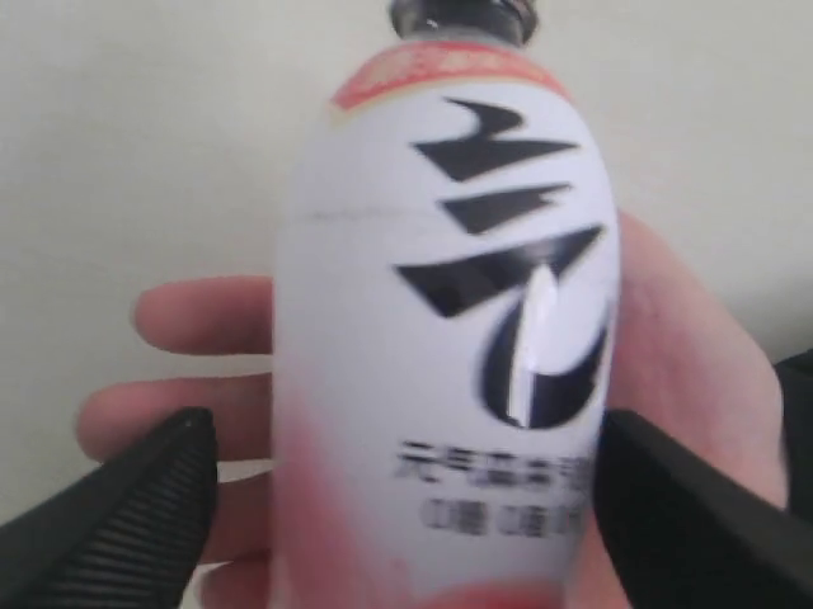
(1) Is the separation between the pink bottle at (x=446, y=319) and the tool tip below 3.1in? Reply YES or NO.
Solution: YES
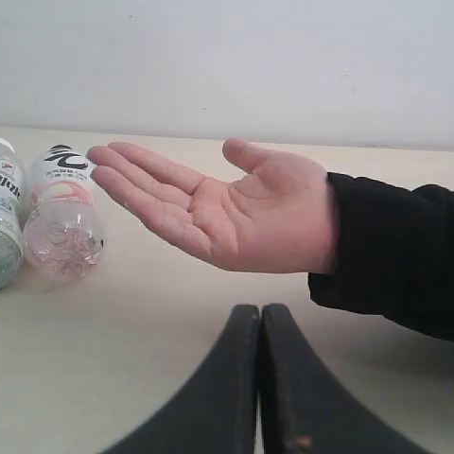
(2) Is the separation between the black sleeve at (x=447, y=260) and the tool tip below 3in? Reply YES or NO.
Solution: NO
